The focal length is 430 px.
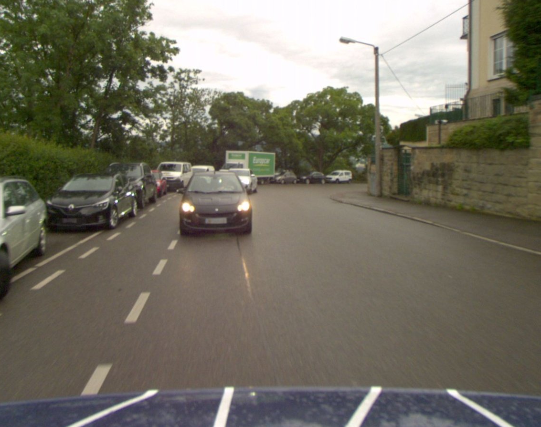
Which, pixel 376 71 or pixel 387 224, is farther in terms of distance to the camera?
pixel 376 71

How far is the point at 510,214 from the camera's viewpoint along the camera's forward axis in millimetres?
13304

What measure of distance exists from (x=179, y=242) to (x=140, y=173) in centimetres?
934

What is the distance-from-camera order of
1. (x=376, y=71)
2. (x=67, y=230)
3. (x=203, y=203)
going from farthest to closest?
(x=376, y=71) → (x=67, y=230) → (x=203, y=203)

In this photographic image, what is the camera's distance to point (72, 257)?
810cm

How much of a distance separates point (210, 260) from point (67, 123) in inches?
832

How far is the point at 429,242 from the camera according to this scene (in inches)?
399

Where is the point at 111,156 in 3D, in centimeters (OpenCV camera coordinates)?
(-980, -346, 2522)

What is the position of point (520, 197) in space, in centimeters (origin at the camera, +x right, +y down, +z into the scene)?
(685, -51, 1288)

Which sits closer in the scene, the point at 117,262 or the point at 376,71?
the point at 117,262

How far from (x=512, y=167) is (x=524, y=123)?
127 cm

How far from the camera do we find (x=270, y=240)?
32.3 feet

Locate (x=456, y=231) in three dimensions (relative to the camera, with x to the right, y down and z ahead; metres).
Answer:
(4.68, 0.40, 11.85)

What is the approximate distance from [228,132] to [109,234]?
138ft

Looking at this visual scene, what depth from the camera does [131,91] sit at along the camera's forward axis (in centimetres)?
2573

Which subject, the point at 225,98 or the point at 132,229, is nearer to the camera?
the point at 132,229

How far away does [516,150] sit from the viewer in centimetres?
1282

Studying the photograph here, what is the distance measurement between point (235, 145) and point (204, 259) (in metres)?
41.3

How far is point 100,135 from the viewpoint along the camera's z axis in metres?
25.9

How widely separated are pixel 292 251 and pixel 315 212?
7554 millimetres

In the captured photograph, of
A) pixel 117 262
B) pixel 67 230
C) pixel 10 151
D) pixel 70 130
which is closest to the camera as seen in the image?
pixel 117 262

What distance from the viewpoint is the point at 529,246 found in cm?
967

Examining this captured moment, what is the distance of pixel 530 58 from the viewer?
40.9 ft
